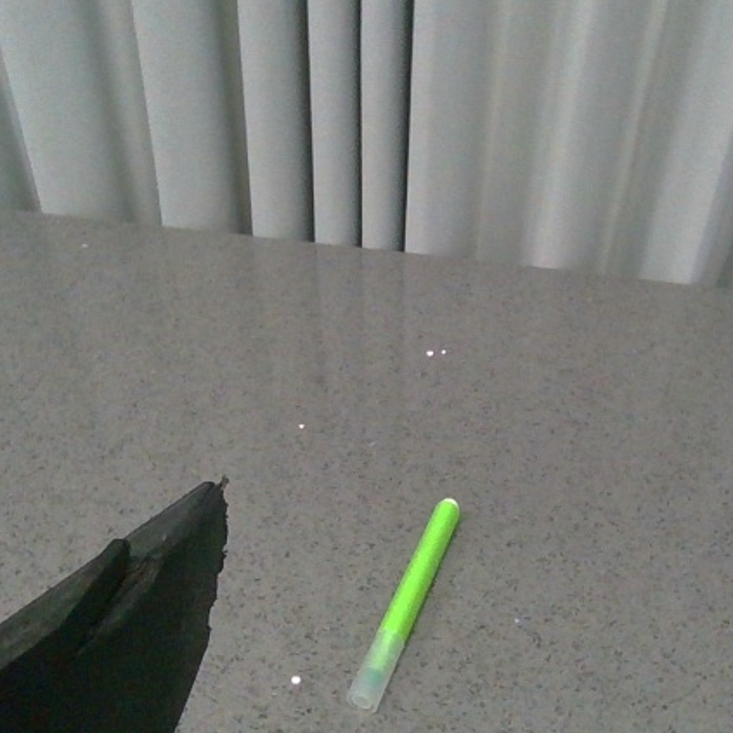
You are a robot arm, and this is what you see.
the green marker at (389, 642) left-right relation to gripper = Left
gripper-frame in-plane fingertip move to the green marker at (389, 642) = Left 3.6cm; down 21.4cm
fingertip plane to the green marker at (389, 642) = 14.6cm
